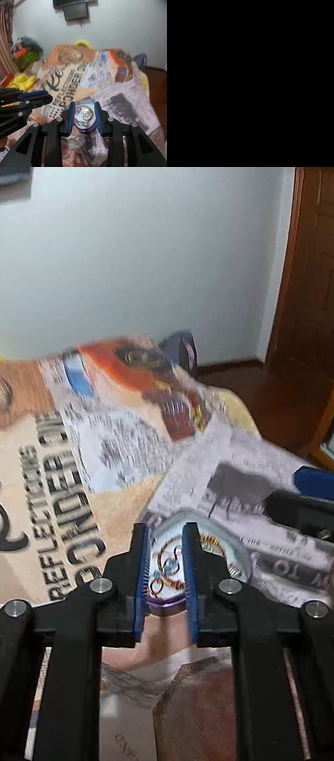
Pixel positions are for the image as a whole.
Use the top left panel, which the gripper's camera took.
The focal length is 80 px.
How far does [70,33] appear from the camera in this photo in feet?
3.997

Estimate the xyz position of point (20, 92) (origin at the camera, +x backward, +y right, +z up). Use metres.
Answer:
(-0.112, -0.117, -0.016)

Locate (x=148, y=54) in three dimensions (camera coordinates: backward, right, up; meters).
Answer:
(-1.122, 1.307, 0.582)

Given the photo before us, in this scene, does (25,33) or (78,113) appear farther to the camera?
(25,33)

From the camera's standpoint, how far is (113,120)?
0.239ft

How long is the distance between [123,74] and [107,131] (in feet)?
1.276

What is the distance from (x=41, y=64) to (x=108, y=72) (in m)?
0.943

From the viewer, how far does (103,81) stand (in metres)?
0.351

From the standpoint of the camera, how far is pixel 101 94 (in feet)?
0.929

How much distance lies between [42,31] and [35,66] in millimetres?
842

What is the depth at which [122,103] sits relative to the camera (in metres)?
0.234

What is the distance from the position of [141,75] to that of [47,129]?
53.9cm

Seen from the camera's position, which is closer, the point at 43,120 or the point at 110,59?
the point at 43,120

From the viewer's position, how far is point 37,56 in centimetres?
153.5

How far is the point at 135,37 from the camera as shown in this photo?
100.6cm

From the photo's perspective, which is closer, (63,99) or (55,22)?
(63,99)

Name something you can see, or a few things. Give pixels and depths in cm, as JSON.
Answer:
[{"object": "small round purple box", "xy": [85, 128], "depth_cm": 16.4}]

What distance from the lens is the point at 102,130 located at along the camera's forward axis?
66 mm
